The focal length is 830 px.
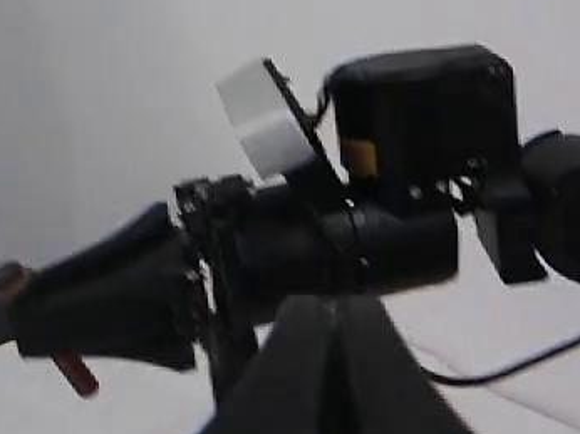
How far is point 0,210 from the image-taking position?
3.845 feet

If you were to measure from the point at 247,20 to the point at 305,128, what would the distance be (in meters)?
0.586

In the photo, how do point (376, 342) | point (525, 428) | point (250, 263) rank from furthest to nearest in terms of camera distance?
point (525, 428), point (250, 263), point (376, 342)

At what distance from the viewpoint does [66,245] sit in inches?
43.53

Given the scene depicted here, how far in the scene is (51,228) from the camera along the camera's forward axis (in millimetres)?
1110

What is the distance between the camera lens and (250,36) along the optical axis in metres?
0.900

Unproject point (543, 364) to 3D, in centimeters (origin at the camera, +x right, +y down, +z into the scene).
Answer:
(25.0, 14.4, 83.3)

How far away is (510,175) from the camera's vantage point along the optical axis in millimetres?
359

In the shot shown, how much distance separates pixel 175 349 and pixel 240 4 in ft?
2.037

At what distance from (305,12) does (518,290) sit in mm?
361

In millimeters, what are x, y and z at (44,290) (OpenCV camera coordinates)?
(-101, 30, 351)

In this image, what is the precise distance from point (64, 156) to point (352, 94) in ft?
2.663

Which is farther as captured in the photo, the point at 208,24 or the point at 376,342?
the point at 208,24

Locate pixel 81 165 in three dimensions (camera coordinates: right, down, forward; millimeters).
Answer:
(-271, -68, 1084)

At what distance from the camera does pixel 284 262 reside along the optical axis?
1.144ft

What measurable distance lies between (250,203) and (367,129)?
5.9 centimetres

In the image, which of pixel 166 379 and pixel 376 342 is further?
pixel 166 379

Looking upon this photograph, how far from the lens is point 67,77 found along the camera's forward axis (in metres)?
1.064

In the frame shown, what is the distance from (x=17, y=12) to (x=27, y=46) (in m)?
0.046

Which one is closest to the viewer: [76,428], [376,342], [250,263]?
[376,342]

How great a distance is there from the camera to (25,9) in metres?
1.072

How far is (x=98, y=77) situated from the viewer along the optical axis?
103.9 cm

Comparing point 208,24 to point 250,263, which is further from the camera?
point 208,24
